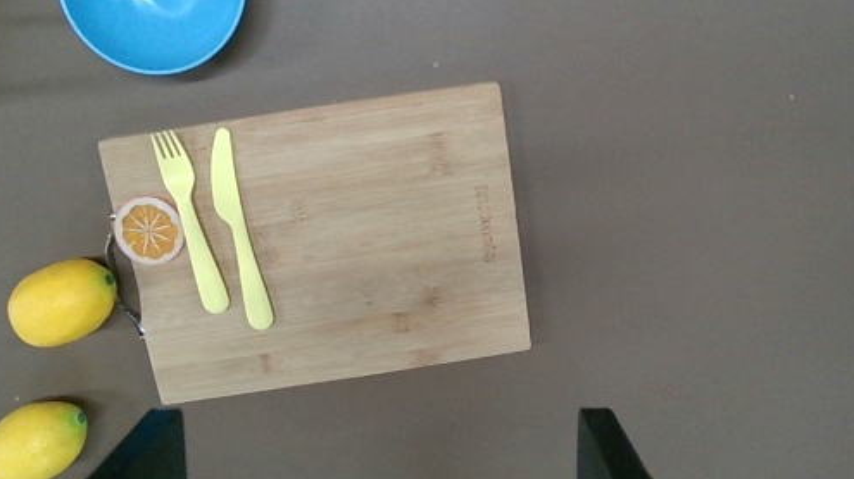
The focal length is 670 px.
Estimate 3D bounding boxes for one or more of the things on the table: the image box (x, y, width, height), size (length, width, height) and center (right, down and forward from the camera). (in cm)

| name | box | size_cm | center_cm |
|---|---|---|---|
| yellow lemon | [7, 258, 110, 88] | [7.8, 6.0, 5.4] | [-29.0, 4.6, 55.2] |

